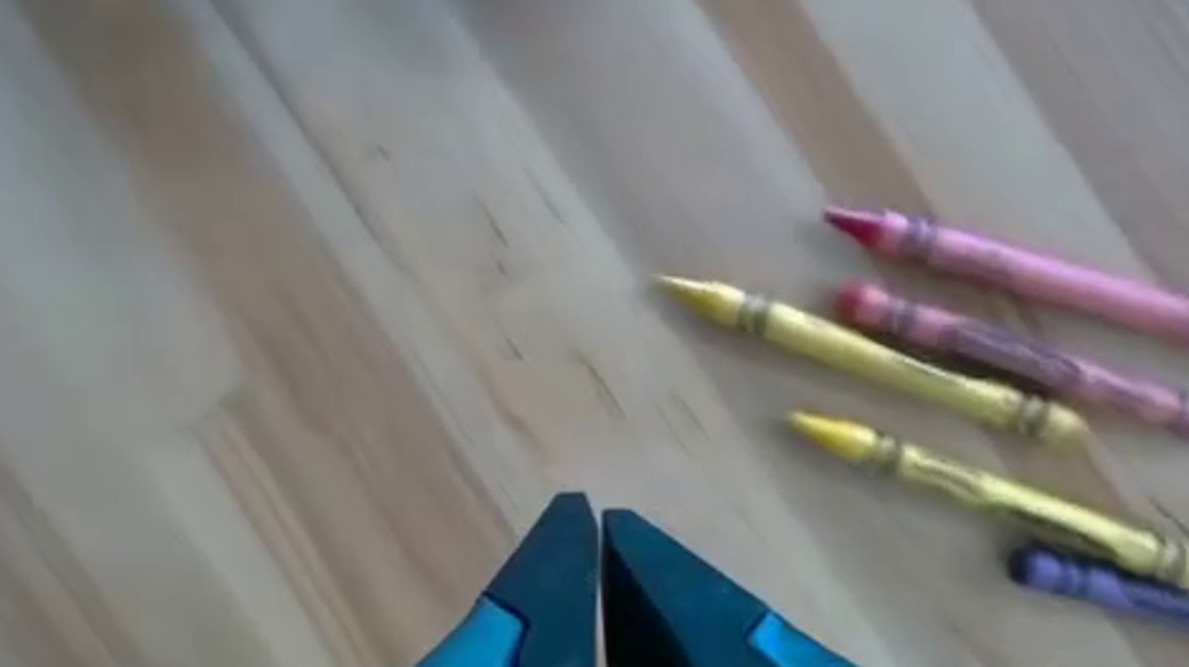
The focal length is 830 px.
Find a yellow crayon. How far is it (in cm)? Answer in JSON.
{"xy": [764, 318], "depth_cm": 18.0}
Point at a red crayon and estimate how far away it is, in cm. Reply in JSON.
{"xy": [1159, 310], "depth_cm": 16.7}
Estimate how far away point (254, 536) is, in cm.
21.4
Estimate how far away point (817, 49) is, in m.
0.174
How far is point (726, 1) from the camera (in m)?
0.176
